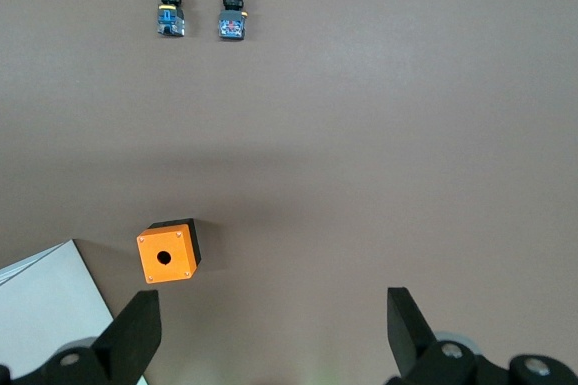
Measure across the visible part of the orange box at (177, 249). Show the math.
Real size ≈ 8.9 cm
Endpoints: (140, 256), (198, 246)
Size in the image = √((198 - 140)² + (256 - 246)²) = 59 px
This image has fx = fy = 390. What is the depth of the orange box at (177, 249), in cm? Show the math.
Distance from the camera = focal length × real size / size in the image = 390 × 8.9 / 59 = 58.8 cm
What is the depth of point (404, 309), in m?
0.129
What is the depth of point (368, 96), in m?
0.612
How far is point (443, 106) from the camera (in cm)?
61.4
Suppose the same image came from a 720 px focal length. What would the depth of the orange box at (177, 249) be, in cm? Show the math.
Distance from the camera = focal length × real size / size in the image = 720 × 8.9 / 59 = 108.6 cm
